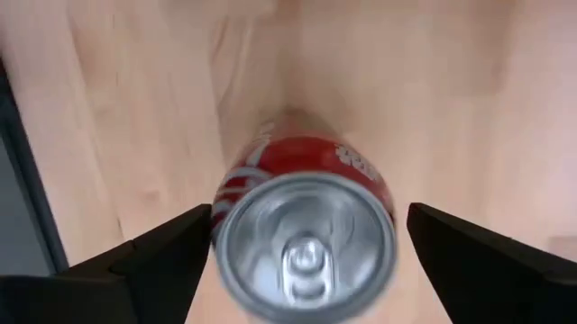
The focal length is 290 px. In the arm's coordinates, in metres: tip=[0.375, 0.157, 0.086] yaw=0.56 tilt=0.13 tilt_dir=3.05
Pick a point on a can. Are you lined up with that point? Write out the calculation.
Can: pixel (305, 241)
Spot straight below the gripper: (313, 213)
Error right in the picture ≈ -0.002 m
Error up in the picture ≈ 0.000 m
Picture right, in the arm's axes = (cos(yaw), sin(yaw)) = (cos(0.56), sin(0.56)) = (0.847, 0.531)
Picture up, in the arm's axes = (-sin(yaw), cos(yaw)) = (-0.531, 0.847)
Move = error right * picture right + error up * picture up = -0.002 * (0.847, 0.531) + 0.000 * (-0.531, 0.847) = (-0.002, -0.001) m
Target = tip + move = (0.375, 0.157) + (-0.002, -0.001) = (0.373, 0.156) m
Distance to move = sqrt((-0.002)^2 + (-0.001)^2) = 0.002 m
Lined up (within 0.02 m)? 0.002 < 0.02, so yes
